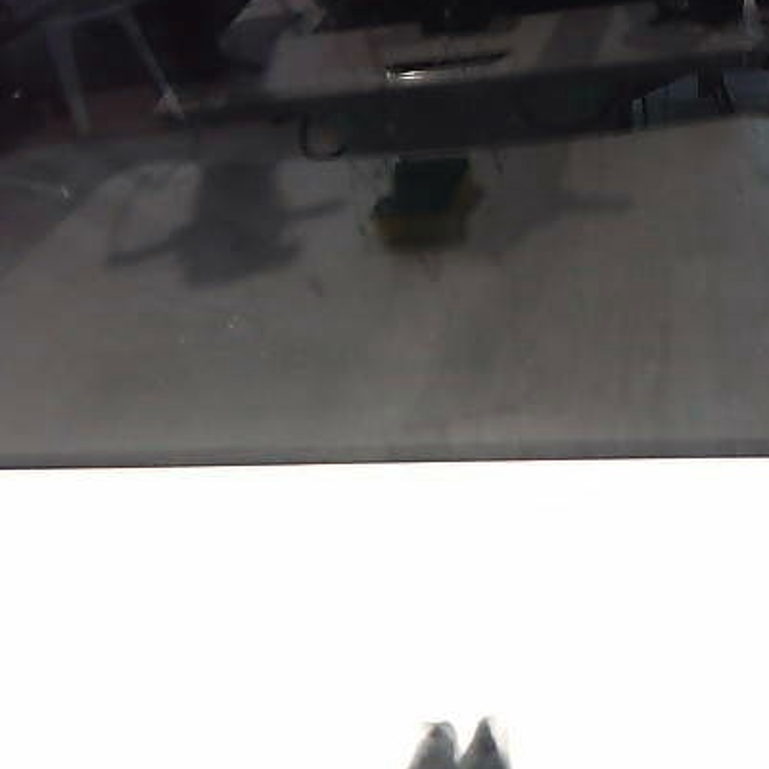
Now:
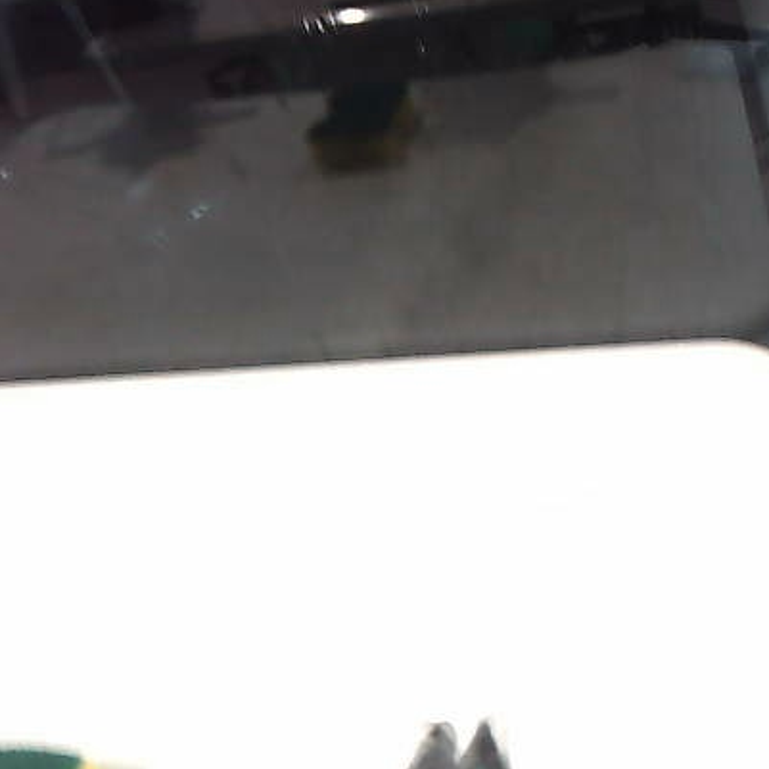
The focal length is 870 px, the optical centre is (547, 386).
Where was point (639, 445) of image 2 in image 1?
[699, 572]
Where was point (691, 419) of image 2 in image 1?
[751, 545]
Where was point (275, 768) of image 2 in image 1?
out of view
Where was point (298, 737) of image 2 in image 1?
out of view
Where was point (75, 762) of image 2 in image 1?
out of view
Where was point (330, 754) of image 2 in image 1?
out of view
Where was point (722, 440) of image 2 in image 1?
out of view
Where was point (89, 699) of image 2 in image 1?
out of view
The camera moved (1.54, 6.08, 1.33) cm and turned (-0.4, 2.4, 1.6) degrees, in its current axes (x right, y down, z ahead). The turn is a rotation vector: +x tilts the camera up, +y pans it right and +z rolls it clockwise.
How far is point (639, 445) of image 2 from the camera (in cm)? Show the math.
In image 1: (699, 572)
Lens distortion: small
With the camera's turn undone = (699, 572) rotated by (0.4, -2.4, -1.6) degrees = (667, 561)
Disparity in y = 561 - 445 = 116 px
Pixels from centre = 561 - 386 = 175 px
Depth = (focal length × move down - pixels from centre × move ahead) / disparity = (870 × 6.08 - 175 × 1.33) / 116 = (5289.6 - 232.75) / 116 = 5056.85 / 116 = 43.6 cm
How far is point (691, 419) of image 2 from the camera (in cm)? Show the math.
In image 1: (751, 545)
Lens distortion: small
With the camera's turn undone = (751, 545) rotated by (0.4, -2.4, -1.6) degrees = (717, 532)
Disparity in y = 532 - 419 = 113 px
Pixels from centre = 532 - 386 = 146 px
Depth = (focal length × move down - pixels from centre × move ahead) / disparity = (870 × 6.08 - 146 × 1.33) / 113 = (5289.6 - 194.18) / 113 = 5095.42 / 113 = 45.1 cm
